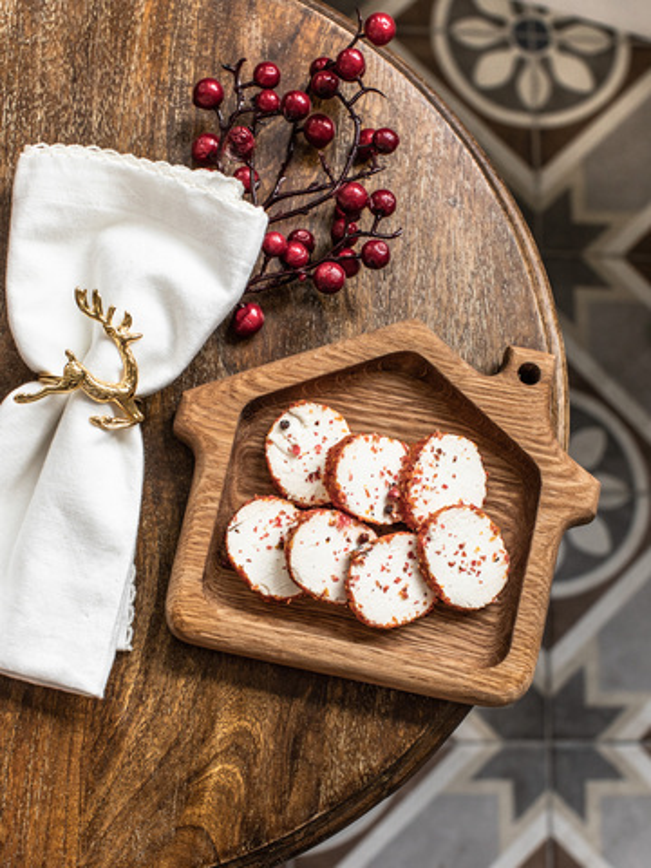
The dark oak plate at (x=396, y=409) measures 18.0 centimetres across.
The gold reindeer napkin ring at (x=91, y=380) has a width of 5.7 centimetres.
The red berry branch at (x=330, y=179) has a width of 9.9 centimetres.
